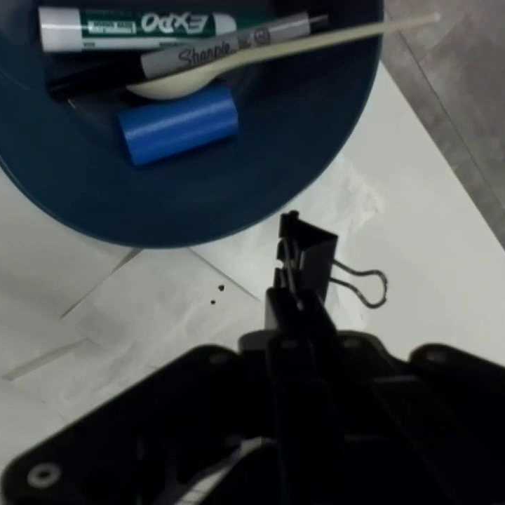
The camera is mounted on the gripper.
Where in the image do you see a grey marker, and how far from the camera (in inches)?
[240, 41], 9.5 inches
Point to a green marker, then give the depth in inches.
[142, 29], 9.4 inches
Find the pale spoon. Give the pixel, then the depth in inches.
[174, 85], 9.9 inches
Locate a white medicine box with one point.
White medicine box not found
